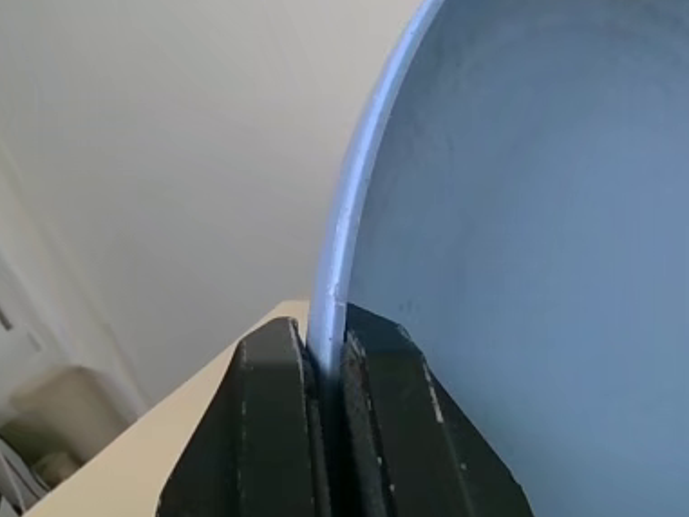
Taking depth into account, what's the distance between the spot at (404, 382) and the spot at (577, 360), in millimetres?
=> 77
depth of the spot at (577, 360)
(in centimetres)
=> 14.2
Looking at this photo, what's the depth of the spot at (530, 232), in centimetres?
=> 13.8
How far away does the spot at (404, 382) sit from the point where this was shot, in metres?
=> 0.075
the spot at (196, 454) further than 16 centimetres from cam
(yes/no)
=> no
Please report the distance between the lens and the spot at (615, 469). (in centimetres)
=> 14.7
